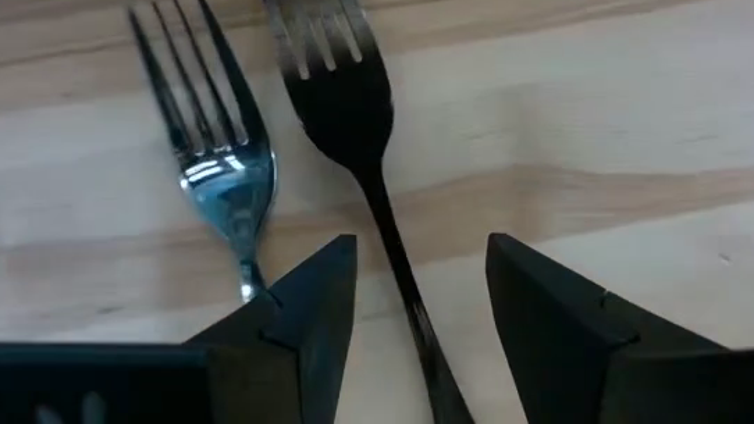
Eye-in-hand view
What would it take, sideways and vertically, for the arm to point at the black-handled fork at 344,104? 2.0 centimeters to the left and 3.5 centimeters up.
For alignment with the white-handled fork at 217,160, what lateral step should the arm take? 5.3 centimeters to the left.
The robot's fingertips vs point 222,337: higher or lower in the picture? Higher.
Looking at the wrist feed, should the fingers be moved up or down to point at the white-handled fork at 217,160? Up.
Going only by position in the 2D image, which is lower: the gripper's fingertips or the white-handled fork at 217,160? The gripper's fingertips.
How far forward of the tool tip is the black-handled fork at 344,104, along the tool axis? 1.0 centimeters.
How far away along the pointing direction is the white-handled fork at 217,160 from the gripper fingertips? 1.1 centimeters.
